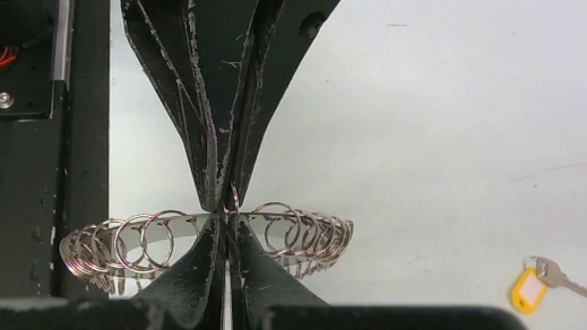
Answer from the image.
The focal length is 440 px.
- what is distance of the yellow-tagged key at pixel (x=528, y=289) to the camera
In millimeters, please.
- The camera is 365 mm from the yellow-tagged key at pixel (x=528, y=289).
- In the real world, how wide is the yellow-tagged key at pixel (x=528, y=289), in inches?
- Somewhere near 1.0 in.
